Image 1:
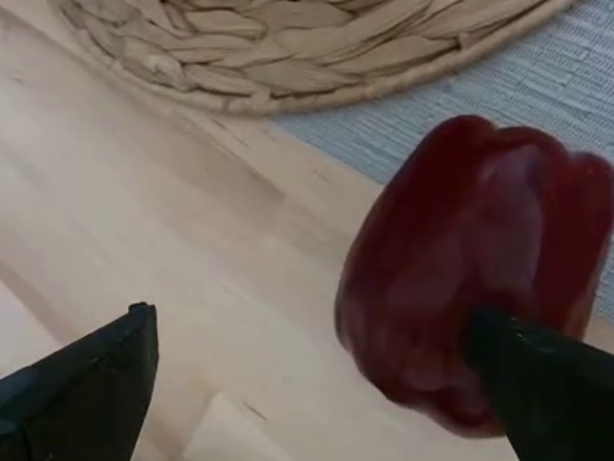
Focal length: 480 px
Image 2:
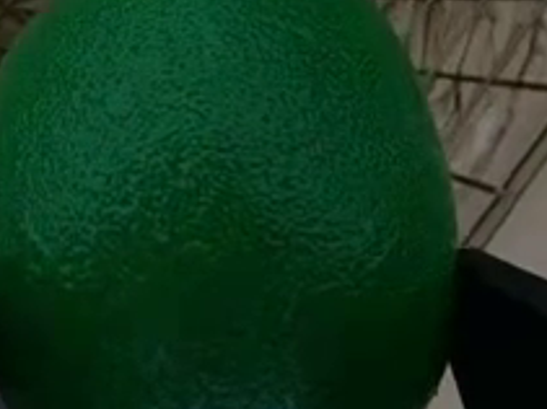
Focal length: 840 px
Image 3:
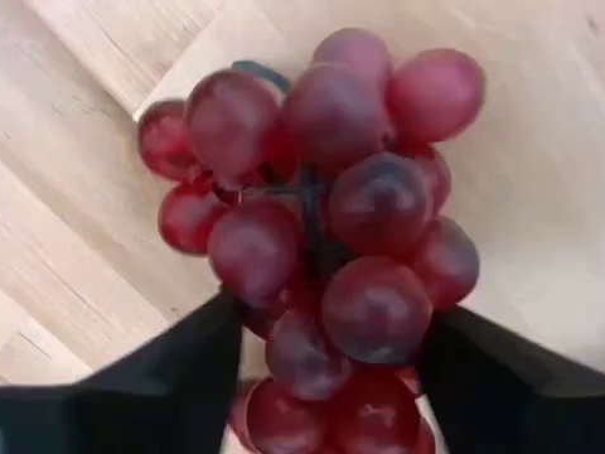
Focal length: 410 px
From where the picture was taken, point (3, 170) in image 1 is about 27 cm away.
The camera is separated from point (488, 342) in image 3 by 7 cm.
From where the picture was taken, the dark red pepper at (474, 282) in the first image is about 12 cm away.
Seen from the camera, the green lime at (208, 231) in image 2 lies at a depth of 9 cm.
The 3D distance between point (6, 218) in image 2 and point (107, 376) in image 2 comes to 2 cm.
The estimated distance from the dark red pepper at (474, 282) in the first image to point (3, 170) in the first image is 28 cm.
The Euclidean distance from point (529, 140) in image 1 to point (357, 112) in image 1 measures 8 cm.
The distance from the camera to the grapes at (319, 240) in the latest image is 8 cm.
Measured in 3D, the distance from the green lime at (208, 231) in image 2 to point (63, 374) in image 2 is 2 cm.
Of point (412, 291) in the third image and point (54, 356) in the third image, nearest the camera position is point (412, 291) in the third image.
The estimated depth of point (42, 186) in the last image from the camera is 13 cm.
